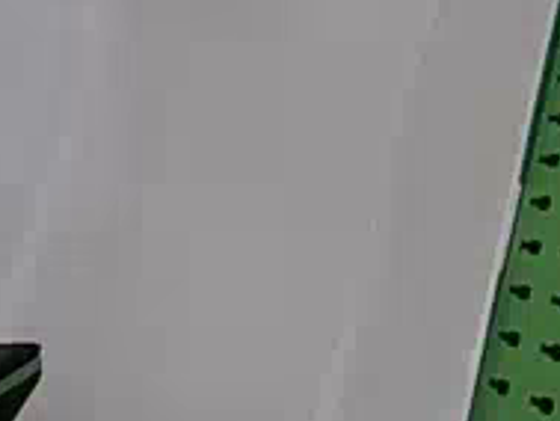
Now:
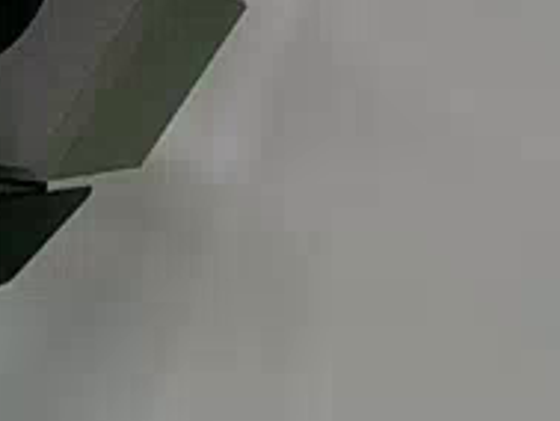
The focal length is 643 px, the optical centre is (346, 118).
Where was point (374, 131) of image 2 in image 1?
[218, 5]
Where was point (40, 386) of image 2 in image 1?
out of view
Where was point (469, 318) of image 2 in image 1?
[285, 156]
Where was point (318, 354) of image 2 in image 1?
[162, 173]
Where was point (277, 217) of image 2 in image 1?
[132, 68]
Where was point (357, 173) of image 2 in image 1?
[201, 38]
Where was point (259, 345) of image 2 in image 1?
[115, 164]
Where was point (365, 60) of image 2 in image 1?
out of view
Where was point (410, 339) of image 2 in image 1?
[236, 167]
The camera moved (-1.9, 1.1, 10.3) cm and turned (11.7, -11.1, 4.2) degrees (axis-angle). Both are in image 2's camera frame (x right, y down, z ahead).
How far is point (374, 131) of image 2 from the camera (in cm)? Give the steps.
Match in image 1: (218, 5)
Lens distortion: small
With the camera's turn undone = (218, 5) rotated by (-11.7, 11.1, -4.2) degrees = (342, 143)
Shift in x = 342 − 374 = -32 px
Pixels from centre = 342 − 346 = -4 px
Depth = (focal length × move right − pixels from centre × move ahead) ÷ shift = (643 × (-1.9) − (-4) × 10.3) ÷ (-32) = (-1221.7 − (-41.2)) ÷ (-32) = -1180.5 ÷ (-32) = 36.9 cm
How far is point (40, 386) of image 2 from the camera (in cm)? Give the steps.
Match in image 1: out of view, so can't triangulate
Depth ≈ 26.5 cm
